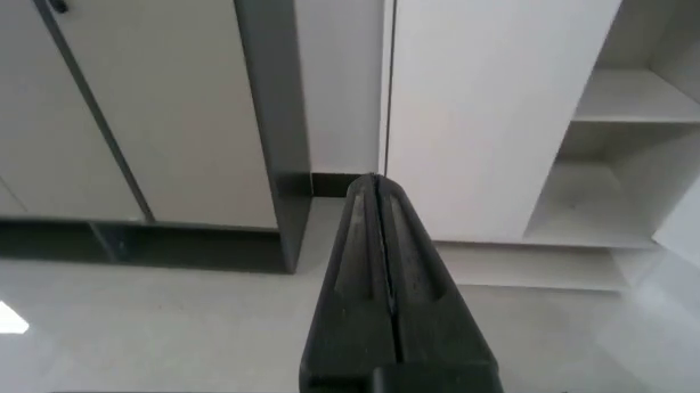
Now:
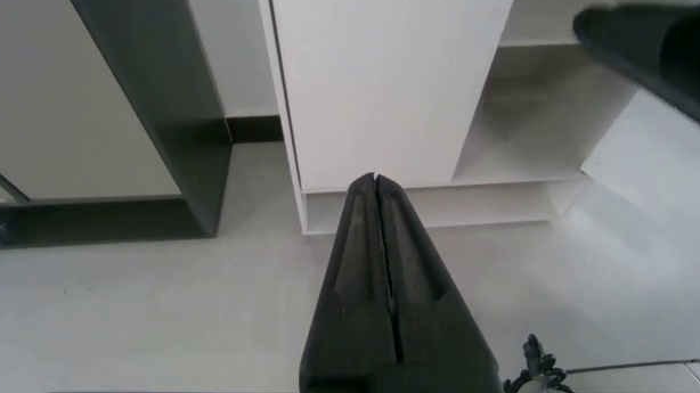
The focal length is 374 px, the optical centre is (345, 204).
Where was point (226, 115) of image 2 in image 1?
[312, 171]
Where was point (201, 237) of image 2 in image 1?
[283, 273]
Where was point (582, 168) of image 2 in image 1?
[653, 237]
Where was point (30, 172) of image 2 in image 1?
[164, 196]
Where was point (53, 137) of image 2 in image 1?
[193, 167]
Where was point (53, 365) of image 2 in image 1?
[143, 370]
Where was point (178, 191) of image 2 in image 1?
[275, 225]
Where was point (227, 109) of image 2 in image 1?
[313, 166]
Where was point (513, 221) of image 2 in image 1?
[583, 288]
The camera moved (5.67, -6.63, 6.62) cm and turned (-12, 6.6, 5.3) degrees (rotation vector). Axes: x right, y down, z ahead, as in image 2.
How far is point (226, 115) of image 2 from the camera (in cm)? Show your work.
Same point in image 1: (312, 171)
Lens distortion: small
With the camera's turn undone = (312, 171) rotated by (12, -6.6, -5.3) degrees = (259, 94)
Parallax in x = 259 - 226 = 33 px
Pixels from centre = 259 - 345 = -86 px
Depth = (focal length * move right - pixels from centre * move ahead) / parallax = (374 * 5.67 - (-86) * 6.62) / 33 = (2120.58 - (-569.32)) / 33 = 2689.9 / 33 = 81.5 cm
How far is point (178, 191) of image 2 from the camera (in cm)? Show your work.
Same point in image 1: (275, 225)
Lens distortion: small
With the camera's turn undone = (275, 225) rotated by (12, -6.6, -5.3) degrees = (227, 154)
Parallax in x = 227 - 178 = 49 px
Pixels from centre = 227 - 345 = -118 px
Depth = (focal length * move right - pixels from centre * move ahead) / parallax = (374 * 5.67 - (-118) * 6.62) / 49 = (2120.58 - (-781.16)) / 49 = 2901.74 / 49 = 59.2 cm
